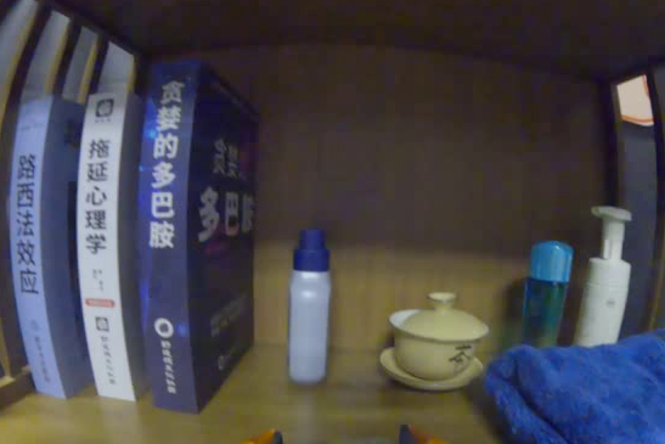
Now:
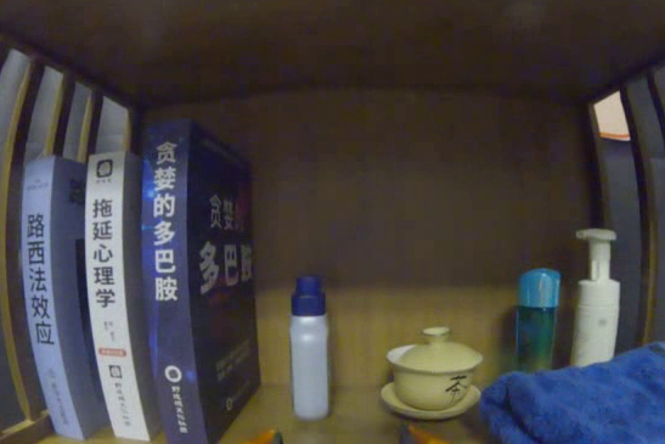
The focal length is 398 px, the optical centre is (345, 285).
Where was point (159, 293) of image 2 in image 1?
[154, 239]
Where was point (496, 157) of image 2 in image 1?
[516, 125]
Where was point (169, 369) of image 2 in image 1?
[160, 322]
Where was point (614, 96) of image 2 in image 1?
[639, 81]
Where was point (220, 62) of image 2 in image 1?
[237, 6]
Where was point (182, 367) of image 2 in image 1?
[174, 322]
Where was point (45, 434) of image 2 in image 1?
[25, 393]
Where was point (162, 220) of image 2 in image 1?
[162, 162]
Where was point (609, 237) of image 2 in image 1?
[624, 217]
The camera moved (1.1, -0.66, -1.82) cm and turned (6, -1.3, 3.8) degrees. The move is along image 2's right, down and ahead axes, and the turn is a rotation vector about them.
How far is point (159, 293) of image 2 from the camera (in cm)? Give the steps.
Same point in image 1: (154, 239)
Lens distortion: too large to triangulate
Depth by eye ≈ 25.1 cm
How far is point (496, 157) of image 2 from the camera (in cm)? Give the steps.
Same point in image 1: (516, 125)
Lens distortion: too large to triangulate
Depth by eye ≈ 39.9 cm
